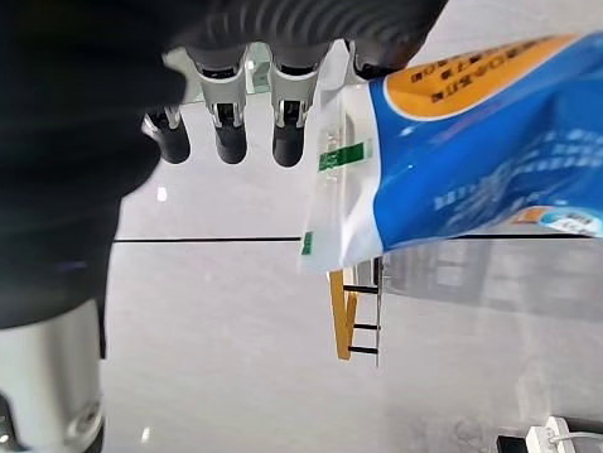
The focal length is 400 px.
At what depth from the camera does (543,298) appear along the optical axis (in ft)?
1.762

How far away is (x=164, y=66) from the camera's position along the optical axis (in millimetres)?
71

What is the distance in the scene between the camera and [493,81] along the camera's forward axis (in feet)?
0.364

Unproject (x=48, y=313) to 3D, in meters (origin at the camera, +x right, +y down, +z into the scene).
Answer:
(-0.052, 0.018, 0.076)

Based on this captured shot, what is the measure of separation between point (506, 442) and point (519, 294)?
1.295 ft

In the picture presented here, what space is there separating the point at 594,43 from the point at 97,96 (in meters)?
0.121

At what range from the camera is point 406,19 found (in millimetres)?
87

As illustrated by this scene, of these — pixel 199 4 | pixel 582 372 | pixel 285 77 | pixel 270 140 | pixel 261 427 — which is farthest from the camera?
pixel 261 427

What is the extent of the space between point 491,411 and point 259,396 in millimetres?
439

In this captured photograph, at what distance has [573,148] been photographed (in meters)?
0.108

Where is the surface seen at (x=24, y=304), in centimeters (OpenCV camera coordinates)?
(-5.6, 1.6, 7.5)

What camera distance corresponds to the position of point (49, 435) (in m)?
0.086

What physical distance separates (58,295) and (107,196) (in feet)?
0.081

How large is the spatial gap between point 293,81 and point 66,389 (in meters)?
0.129

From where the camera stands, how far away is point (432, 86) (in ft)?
0.382

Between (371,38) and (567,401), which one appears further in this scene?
(567,401)

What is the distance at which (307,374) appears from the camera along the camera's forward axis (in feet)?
2.473

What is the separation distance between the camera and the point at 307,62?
0.142m

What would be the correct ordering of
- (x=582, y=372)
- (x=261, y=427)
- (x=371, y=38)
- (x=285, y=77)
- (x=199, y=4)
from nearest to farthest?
1. (x=199, y=4)
2. (x=371, y=38)
3. (x=285, y=77)
4. (x=582, y=372)
5. (x=261, y=427)

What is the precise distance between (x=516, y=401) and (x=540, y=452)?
0.346 feet

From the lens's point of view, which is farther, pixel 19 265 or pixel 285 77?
pixel 285 77

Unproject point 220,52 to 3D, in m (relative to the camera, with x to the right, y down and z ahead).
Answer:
(-0.025, -0.052, 0.121)

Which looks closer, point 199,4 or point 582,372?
point 199,4
